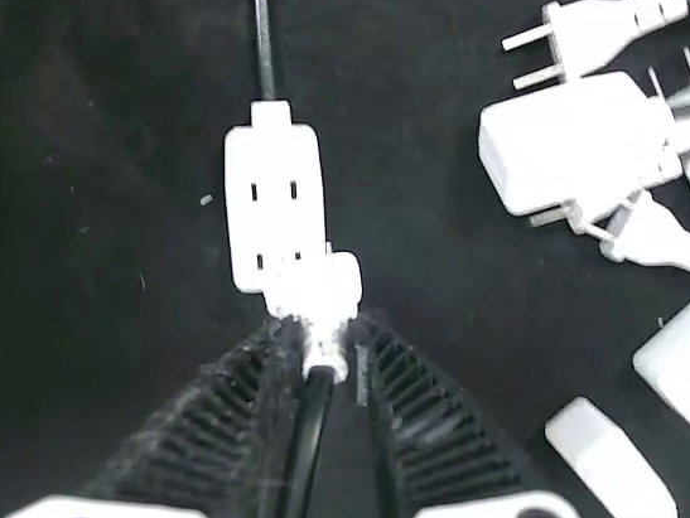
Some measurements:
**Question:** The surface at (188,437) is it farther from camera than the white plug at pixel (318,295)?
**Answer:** no

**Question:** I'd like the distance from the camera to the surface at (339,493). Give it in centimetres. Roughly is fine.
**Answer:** 23 centimetres

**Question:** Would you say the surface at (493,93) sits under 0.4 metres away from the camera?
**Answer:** yes

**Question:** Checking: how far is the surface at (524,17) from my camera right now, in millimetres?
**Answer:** 180 millimetres

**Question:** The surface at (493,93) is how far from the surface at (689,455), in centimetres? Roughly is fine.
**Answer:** 17 centimetres

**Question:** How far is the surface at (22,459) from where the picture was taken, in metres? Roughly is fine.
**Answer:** 0.21 metres

